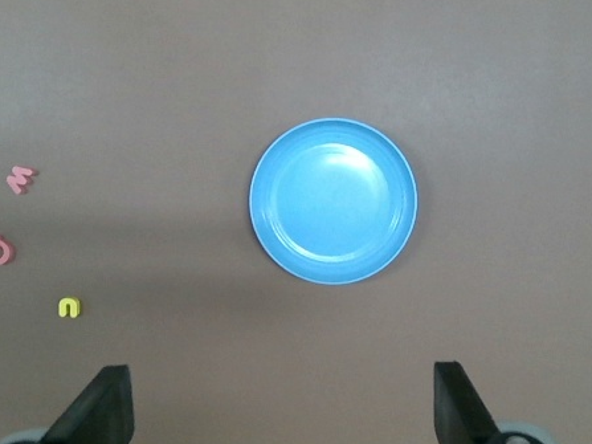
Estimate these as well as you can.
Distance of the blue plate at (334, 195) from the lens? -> Approx. 62.2 centimeters.
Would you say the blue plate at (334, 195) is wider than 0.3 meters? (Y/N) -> N.
